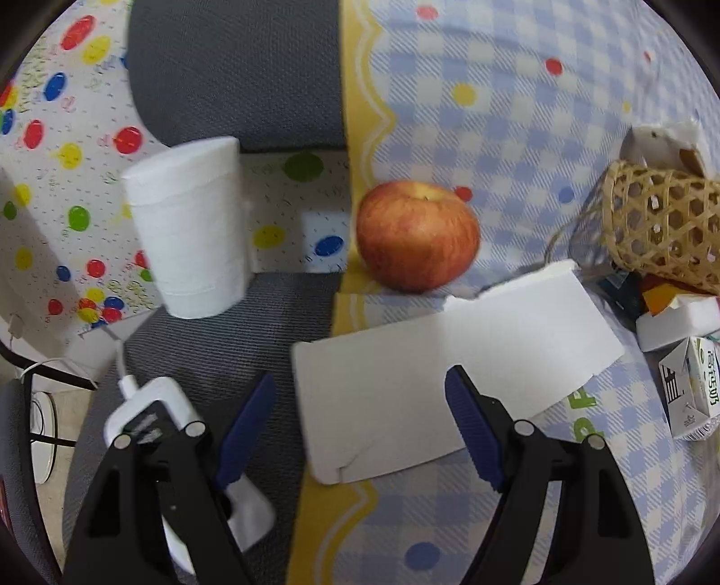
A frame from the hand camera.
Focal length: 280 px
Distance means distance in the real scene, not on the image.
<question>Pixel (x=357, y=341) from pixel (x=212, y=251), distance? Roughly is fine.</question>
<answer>roughly 4 inches</answer>
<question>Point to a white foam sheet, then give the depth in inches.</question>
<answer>(x=432, y=374), 6 inches</answer>
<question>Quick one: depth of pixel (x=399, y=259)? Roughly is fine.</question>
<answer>6 inches from the camera.</answer>
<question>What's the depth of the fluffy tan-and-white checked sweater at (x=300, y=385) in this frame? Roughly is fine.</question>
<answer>I can't see the fluffy tan-and-white checked sweater here.</answer>
